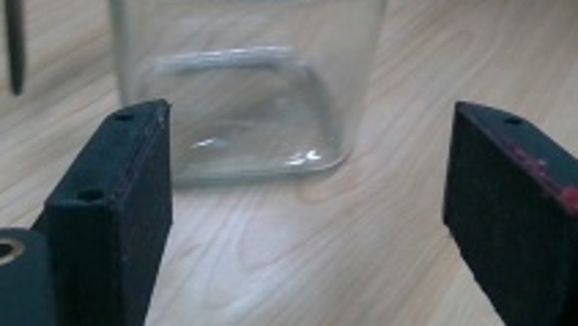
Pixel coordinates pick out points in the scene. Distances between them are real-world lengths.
What's the spatial distance between the spot at (456, 15) and the spot at (31, 184)? Tell me briefly.

About 19.2 cm, straight-line.

Find the distance between the spot at (557, 97) and the camera. Tell me briefly.

Approximately 22.9 cm.

How far away from the viewer does the spot at (212, 91) sit? Answer in a sentence.

Its depth is about 15.8 cm.

From this vantage point, how far off is the spot at (299, 31)? Tell me briefly.

Around 14.9 cm.

